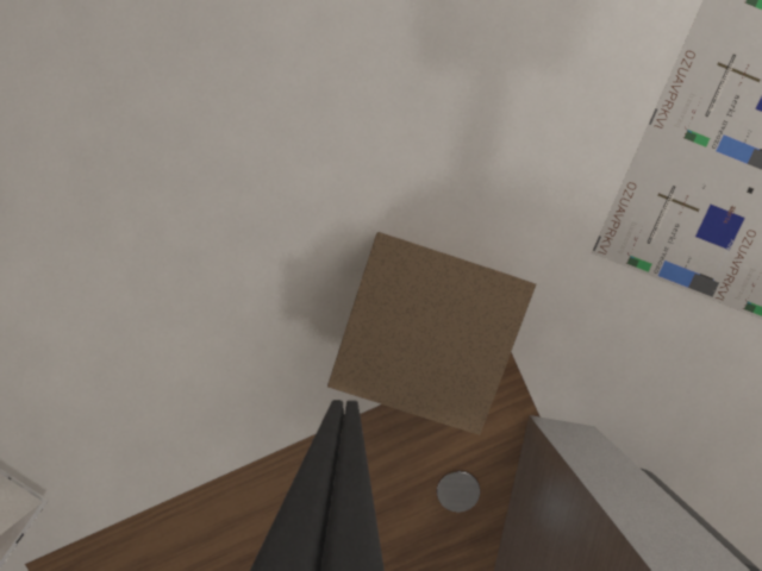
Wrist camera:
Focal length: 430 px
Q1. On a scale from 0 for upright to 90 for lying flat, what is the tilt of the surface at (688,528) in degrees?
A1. 0°

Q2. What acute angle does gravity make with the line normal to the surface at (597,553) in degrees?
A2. 90°

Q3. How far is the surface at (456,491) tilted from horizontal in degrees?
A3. 0°

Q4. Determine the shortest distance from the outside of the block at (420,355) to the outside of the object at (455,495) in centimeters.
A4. 3.4 cm

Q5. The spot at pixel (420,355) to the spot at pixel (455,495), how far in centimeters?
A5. 8.8 cm

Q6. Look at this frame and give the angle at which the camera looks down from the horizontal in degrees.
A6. 83°

